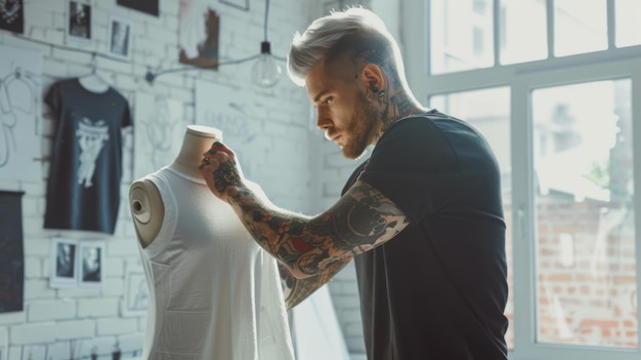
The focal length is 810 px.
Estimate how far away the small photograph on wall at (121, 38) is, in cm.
367.8
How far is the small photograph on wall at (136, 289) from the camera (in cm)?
368.9
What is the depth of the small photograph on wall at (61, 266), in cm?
337.3
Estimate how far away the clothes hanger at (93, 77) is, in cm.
353.5
